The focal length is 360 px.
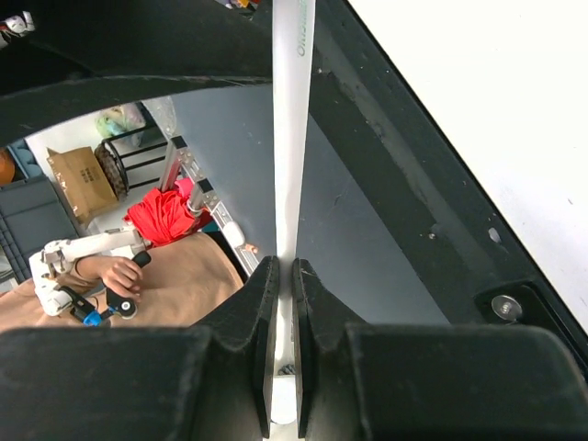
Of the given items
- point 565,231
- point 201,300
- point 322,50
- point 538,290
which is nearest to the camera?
point 565,231

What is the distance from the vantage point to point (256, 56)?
0.13m

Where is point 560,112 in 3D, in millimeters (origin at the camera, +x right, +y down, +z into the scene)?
(215, -85, 286)

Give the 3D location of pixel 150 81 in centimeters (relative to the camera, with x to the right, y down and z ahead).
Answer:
(-4.6, -4.5, 11.6)

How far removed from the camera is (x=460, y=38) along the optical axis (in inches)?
12.60

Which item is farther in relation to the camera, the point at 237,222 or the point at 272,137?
the point at 237,222

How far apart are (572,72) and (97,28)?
0.32 m

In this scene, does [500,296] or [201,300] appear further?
[201,300]

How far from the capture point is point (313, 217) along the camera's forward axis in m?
0.58

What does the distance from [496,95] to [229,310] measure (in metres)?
0.33

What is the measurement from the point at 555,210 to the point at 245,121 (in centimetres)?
46.5

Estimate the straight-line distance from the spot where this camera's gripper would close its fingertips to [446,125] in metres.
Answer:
0.29

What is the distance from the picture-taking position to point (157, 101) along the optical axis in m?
0.85

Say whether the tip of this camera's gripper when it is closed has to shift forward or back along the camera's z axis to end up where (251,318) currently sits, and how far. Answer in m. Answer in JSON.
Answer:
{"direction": "back", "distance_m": 0.066}

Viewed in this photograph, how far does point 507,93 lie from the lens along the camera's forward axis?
0.31 meters

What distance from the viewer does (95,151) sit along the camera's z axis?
2.02 metres

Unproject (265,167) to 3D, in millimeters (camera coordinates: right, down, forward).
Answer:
(-45, -89, 629)

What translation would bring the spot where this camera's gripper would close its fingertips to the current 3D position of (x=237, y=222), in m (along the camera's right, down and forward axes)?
(-0.117, -0.011, 0.647)

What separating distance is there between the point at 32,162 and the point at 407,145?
7.368ft

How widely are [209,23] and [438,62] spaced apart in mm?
283

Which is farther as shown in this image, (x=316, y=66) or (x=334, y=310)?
(x=316, y=66)

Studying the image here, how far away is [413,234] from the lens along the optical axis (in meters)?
0.44

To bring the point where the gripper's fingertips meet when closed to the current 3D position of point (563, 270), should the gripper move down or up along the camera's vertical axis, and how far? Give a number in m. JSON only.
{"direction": "down", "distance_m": 0.029}

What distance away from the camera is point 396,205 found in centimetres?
44.7

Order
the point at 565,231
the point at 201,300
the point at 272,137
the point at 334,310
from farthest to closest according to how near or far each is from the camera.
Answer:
the point at 201,300
the point at 272,137
the point at 565,231
the point at 334,310

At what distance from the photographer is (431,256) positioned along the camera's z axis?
0.44 m

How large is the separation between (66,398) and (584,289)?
1.345 ft
